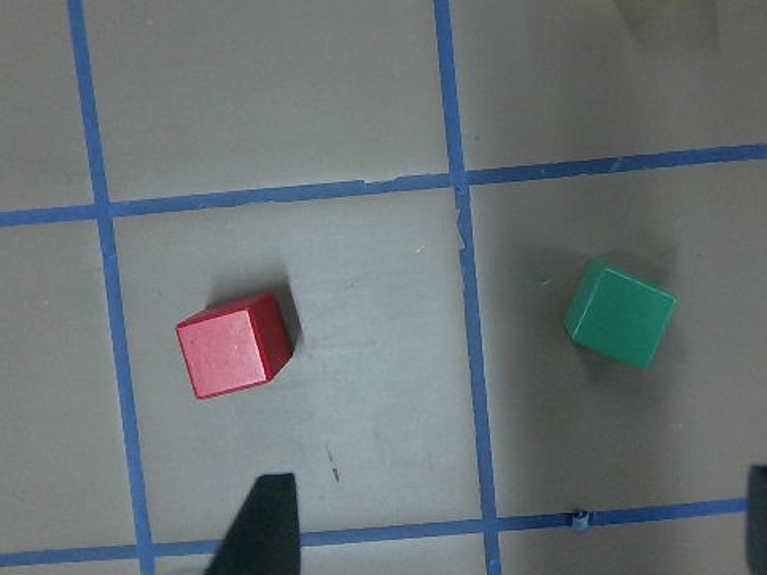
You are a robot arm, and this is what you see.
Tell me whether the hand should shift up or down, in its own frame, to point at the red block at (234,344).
For pointing at the red block at (234,344), the required vertical shift in gripper coordinates is down.
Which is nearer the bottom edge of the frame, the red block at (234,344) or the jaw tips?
The jaw tips are nearer the bottom of the frame than the red block at (234,344).
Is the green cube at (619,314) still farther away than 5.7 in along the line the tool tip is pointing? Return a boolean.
true
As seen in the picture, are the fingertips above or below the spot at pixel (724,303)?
In the picture, the fingertips are below the spot at pixel (724,303).
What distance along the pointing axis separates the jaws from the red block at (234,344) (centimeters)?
28.9 cm forward.
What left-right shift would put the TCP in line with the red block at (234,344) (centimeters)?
Should be 15.1 cm to the left.
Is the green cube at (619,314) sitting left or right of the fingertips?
Easy: right.
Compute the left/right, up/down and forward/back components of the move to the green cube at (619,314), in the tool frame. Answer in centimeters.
The gripper should go 8.4 cm to the right, 2.9 cm down and 28.2 cm forward.
